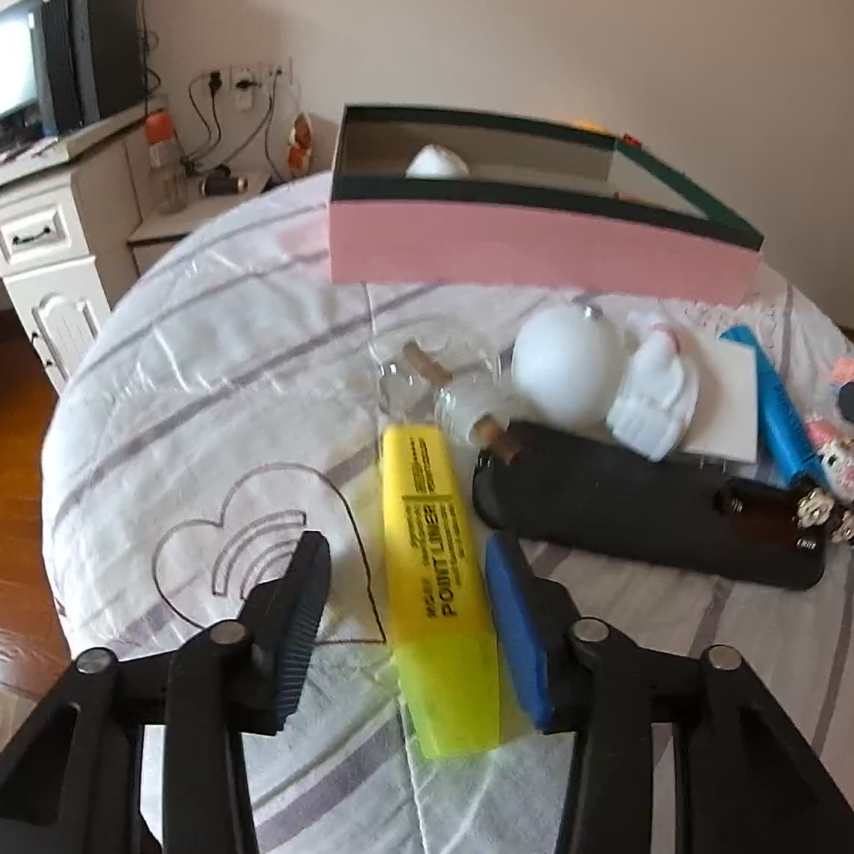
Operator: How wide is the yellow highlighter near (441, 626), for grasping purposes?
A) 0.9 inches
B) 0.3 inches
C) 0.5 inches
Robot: A
